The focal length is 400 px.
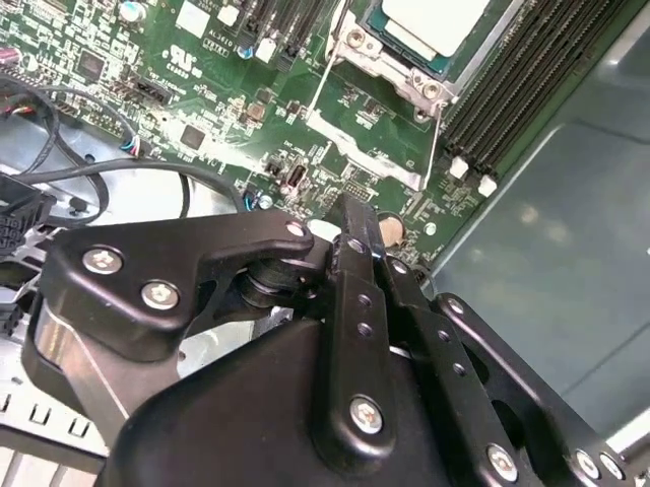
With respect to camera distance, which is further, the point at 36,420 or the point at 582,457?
the point at 36,420

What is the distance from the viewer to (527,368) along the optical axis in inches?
4.16

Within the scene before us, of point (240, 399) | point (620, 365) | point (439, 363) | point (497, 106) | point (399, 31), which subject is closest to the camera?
point (240, 399)

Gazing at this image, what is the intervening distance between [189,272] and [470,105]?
0.617 feet

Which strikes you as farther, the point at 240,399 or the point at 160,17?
the point at 160,17

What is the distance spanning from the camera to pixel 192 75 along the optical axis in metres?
0.206

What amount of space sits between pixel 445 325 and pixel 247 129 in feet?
0.530

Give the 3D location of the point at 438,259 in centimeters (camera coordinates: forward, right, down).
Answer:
(25.8, 7.4, 1.1)

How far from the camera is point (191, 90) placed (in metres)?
0.209

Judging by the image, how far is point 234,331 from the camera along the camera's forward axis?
0.178 metres

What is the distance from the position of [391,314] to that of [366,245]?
3.1 centimetres

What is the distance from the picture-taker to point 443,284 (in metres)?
0.245

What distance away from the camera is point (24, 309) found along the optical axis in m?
0.180

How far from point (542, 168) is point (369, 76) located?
0.344 ft

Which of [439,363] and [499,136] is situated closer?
[439,363]

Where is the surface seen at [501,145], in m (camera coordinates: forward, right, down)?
(0.224, 0.100, -0.054)

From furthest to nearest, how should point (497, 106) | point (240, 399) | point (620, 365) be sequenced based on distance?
point (497, 106)
point (620, 365)
point (240, 399)

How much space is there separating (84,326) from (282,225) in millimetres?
58

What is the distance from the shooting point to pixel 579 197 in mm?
182

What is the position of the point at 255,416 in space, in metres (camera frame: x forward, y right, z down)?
(0.061, -0.010, 0.027)

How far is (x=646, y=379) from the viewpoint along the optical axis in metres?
0.118

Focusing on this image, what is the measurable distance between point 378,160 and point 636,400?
158mm

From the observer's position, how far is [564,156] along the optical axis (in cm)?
20.3
